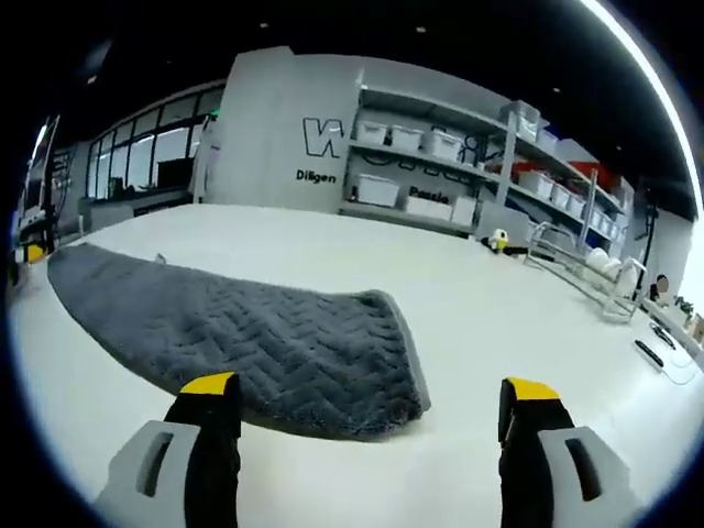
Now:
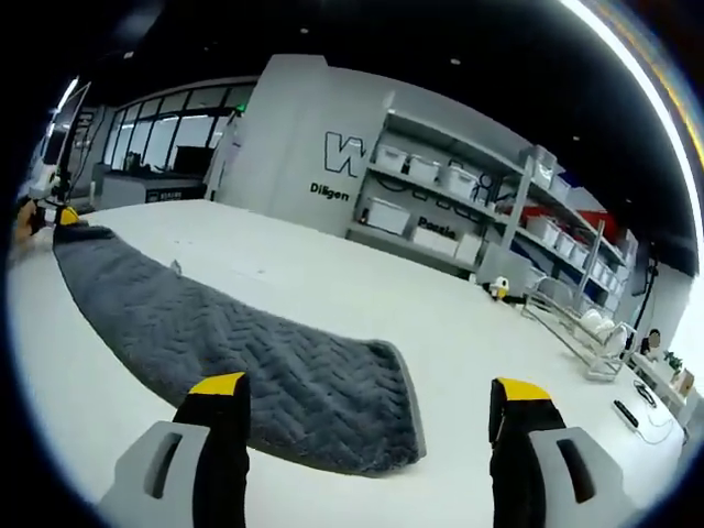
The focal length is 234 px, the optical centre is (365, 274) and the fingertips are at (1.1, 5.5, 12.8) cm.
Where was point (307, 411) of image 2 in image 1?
[287, 369]
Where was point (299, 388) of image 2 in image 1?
[277, 345]
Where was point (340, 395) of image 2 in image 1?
[326, 349]
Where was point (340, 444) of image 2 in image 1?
[323, 402]
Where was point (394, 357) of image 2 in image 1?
[386, 304]
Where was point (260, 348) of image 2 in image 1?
[238, 312]
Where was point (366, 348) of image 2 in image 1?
[356, 300]
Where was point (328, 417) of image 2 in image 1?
[310, 372]
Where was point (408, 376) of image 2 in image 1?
[403, 322]
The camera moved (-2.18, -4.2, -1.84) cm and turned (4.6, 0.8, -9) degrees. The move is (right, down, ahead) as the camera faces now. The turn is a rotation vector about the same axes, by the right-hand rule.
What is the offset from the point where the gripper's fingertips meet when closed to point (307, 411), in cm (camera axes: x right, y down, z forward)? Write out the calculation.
Match in image 1: (287, 369)
Lens distortion: large, but it mostly cancels out here
With the camera's turn undone = (287, 369) rotated by (-4.6, -0.8, 9) degrees = (265, 378)
Disparity in x = 265 - 307 = -42 px
Pixels from centre = 265 - 365 = -100 px
Depth = (focal length * move right - pixels from centre * move ahead) / disparity = (234 * (-2.18) - (-100) * (-1.84)) / (-42) = (-510.12 - 184) / (-42) = -694.12 / (-42) = 16.5 cm
Right of the camera: about -4.8 cm
Down from the camera: about 11.4 cm
Offset = (right, down, depth) - fingertips = (-4.8, 11.4, 16.5) - (1.1, 5.5, 12.8) = (-5.9, 5.9, 3.7) cm
Between the fingers? no
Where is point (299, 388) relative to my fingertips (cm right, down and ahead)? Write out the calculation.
Match in image 1: (277, 345)
Lens distortion: large, but it mostly cancels out here
With the camera's turn undone = (277, 345) rotated by (-4.6, -0.8, 9) degrees = (259, 351)
Disparity in x = 259 - 299 = -40 px
Pixels from centre = 259 - 365 = -106 px
Depth = (focal length * move right - pixels from centre * move ahead) / disparity = (234 * (-2.18) - (-106) * (-1.84)) / (-40) = (-510.12 - 195.04) / (-40) = -705.16 / (-40) = 17.6 cm
Right of the camera: about -5.6 cm
Down from the camera: about 9.7 cm
Offset = (right, down, depth) - fingertips = (-5.6, 9.7, 17.6) - (1.1, 5.5, 12.8) = (-6.7, 4.2, 4.8) cm
Between the fingers? no
